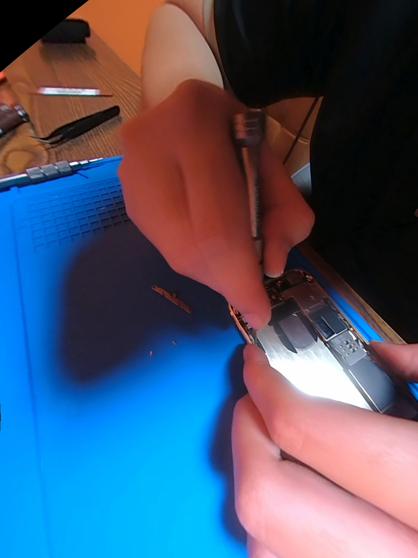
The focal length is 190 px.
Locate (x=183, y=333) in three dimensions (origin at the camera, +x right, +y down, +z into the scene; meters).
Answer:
(-0.016, 0.034, 0.120)

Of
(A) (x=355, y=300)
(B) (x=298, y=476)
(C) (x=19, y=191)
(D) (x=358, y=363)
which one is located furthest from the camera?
(C) (x=19, y=191)

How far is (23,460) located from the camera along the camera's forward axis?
0.085 metres

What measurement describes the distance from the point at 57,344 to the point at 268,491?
0.389 ft

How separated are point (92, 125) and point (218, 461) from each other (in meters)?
0.343

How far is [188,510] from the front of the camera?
3.30 inches

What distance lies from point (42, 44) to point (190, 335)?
2.254 ft

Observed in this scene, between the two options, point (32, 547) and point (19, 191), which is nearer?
point (32, 547)

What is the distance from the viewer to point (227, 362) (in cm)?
11.2

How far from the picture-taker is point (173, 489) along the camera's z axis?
8.8 centimetres

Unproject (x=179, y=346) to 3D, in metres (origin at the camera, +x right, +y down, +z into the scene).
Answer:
(-0.017, 0.040, 0.116)

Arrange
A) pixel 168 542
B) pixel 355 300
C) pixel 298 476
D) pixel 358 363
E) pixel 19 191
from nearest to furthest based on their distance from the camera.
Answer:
pixel 298 476
pixel 168 542
pixel 358 363
pixel 355 300
pixel 19 191

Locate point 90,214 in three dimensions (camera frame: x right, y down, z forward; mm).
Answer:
(-99, -54, 162)

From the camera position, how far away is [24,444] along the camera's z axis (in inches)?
3.46

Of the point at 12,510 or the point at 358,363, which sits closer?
the point at 12,510

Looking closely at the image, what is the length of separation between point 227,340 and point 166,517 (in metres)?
0.079

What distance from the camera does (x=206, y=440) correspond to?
0.308 feet

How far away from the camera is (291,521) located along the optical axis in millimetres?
52

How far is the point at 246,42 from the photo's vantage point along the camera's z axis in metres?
0.188

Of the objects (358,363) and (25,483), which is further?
(358,363)

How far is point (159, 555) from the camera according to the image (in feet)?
0.255

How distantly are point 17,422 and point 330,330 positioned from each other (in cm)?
17.2

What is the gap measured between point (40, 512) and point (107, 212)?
175 millimetres
